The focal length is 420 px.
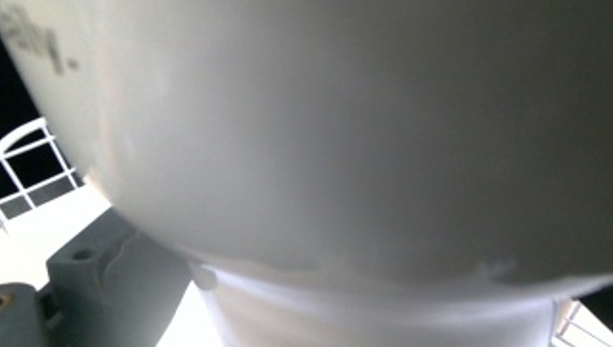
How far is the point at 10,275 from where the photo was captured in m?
0.485

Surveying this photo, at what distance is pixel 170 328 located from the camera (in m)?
0.412

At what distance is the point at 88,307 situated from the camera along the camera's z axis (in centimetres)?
7.1

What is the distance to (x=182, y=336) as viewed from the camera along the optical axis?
1.326ft

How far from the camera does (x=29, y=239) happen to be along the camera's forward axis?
52.7 cm

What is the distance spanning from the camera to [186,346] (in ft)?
1.298
